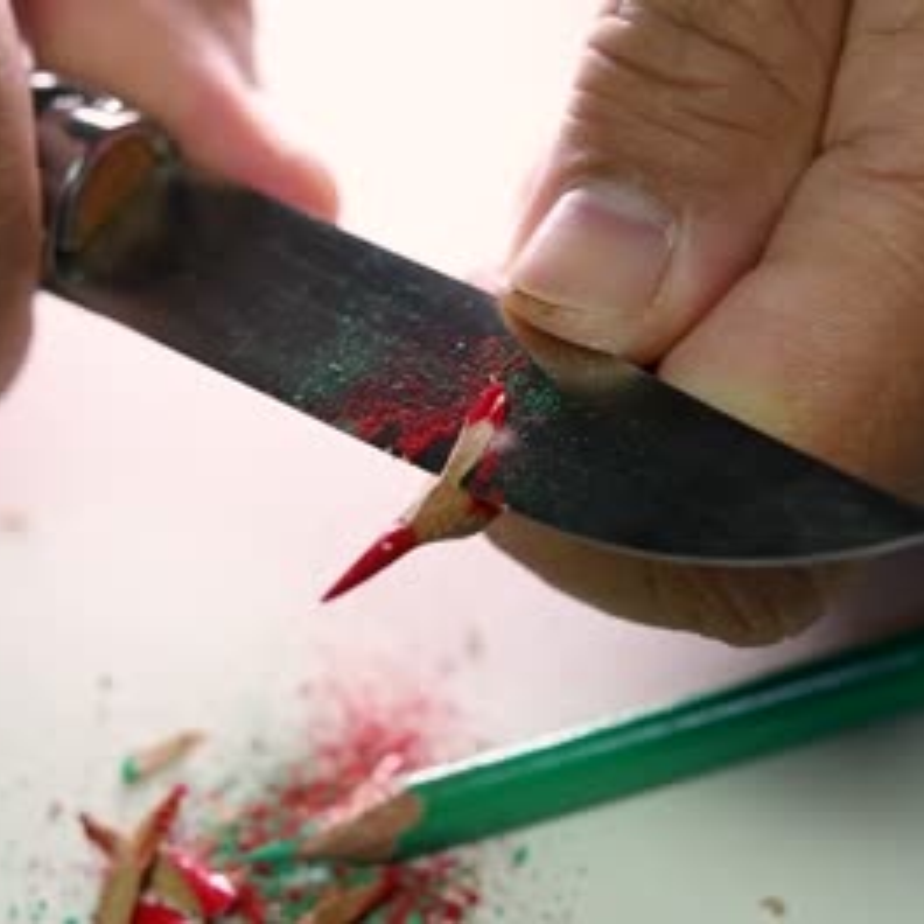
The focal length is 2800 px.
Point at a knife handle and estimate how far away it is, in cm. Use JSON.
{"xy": [89, 166], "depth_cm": 23.3}
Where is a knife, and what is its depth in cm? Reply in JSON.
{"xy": [425, 355], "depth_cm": 21.4}
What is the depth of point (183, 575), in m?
0.252
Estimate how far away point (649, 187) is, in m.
0.220
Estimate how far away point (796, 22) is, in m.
0.221
